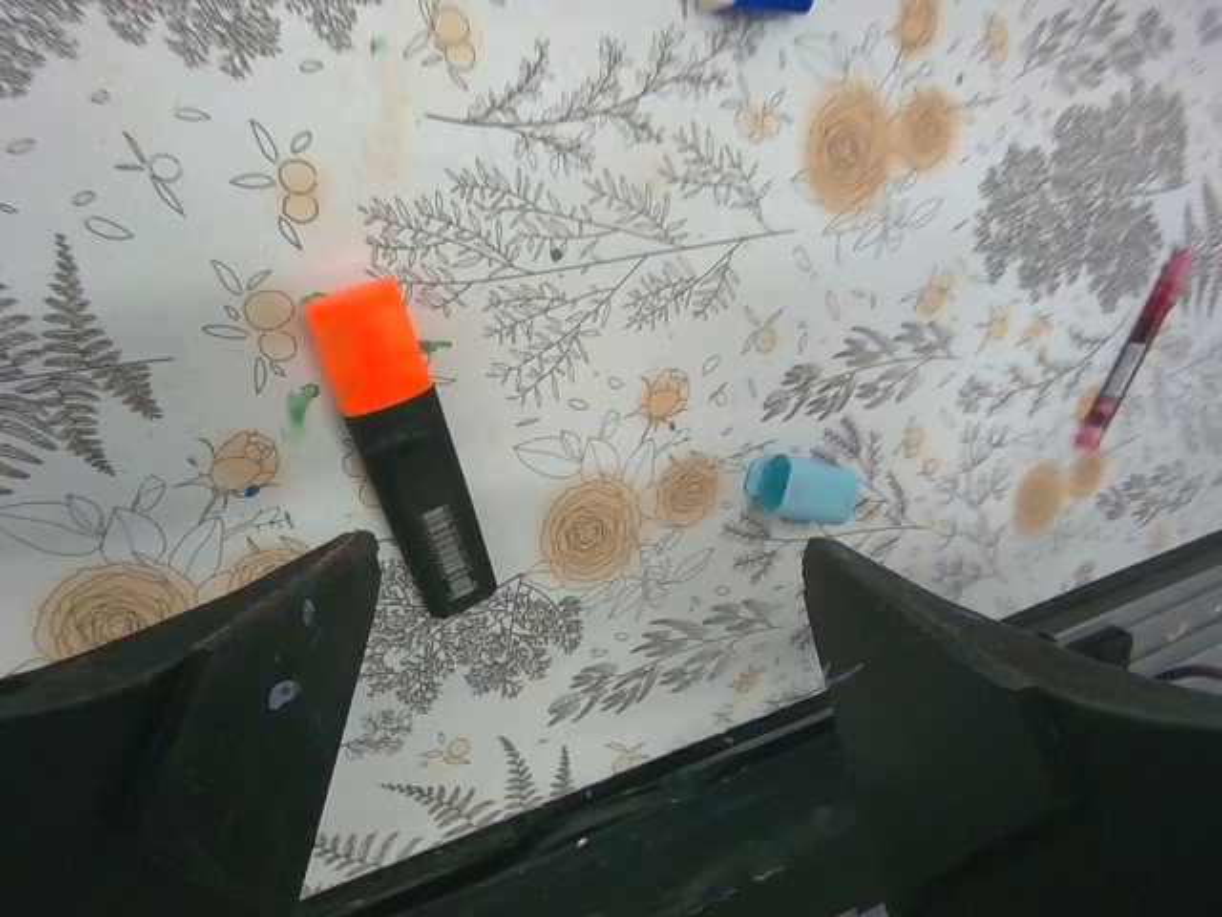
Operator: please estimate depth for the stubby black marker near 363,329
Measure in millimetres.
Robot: approx. 204 millimetres
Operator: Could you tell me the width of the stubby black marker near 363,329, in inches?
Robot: approx. 1.0 inches
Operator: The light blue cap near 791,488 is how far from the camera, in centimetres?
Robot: approx. 28.3 centimetres
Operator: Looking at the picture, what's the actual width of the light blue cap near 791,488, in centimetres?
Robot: approx. 2.4 centimetres
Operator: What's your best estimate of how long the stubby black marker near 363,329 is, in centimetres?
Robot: approx. 10.4 centimetres
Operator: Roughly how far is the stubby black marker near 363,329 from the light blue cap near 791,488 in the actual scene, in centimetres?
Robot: approx. 16.5 centimetres
